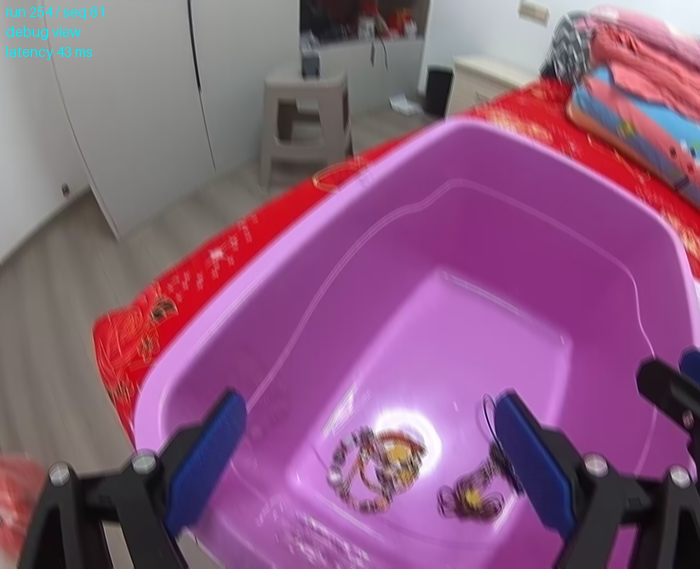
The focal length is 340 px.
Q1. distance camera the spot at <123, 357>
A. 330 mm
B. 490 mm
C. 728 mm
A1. A.

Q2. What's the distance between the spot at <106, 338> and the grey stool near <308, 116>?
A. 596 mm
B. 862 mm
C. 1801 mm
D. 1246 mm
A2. D.

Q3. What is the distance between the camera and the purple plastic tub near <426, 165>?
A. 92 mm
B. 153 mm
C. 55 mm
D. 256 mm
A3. D.

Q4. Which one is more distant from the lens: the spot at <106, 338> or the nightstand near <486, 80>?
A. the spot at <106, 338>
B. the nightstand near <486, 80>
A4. B.

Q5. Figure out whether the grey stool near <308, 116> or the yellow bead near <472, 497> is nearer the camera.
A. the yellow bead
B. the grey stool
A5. A.

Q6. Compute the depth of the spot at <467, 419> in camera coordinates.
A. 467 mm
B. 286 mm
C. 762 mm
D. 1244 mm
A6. B.

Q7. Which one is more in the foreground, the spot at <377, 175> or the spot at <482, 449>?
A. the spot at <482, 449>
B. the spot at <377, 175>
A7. B.

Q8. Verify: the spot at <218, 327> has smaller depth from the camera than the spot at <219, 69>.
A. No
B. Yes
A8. B.

